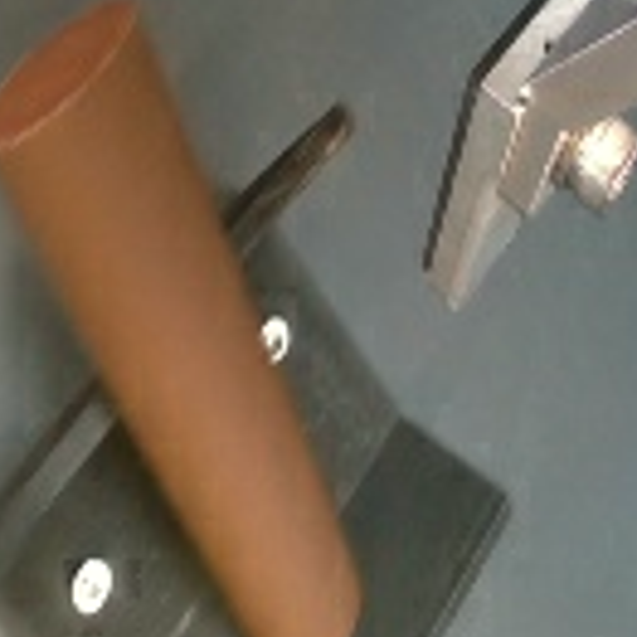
Of pixel (x=158, y=425) and pixel (x=21, y=245), which one is farther from the camera?
Answer: Pixel (x=21, y=245) is more distant.
How far do you reckon pixel (x=498, y=527) is from pixel (x=299, y=308)?
Answer: It's about 7.7 cm.
distance from camera to pixel (x=289, y=94)?
Answer: 26.0 cm, roughly.
What's the depth of pixel (x=226, y=17) in this frame?
Answer: I'd estimate 25.3 cm.
Estimate the camera's range to pixel (x=299, y=308).
Answer: Approximately 24.8 cm.
Pixel (x=498, y=527) is how far from the camera?
Answer: About 23.6 cm.
Is the gap between the camera and pixel (x=352, y=347) smaller than 50 cm? Answer yes or no.
Answer: yes
How far is pixel (x=352, y=347) to pixel (x=226, y=17)?
Answer: Just about 9.4 cm.
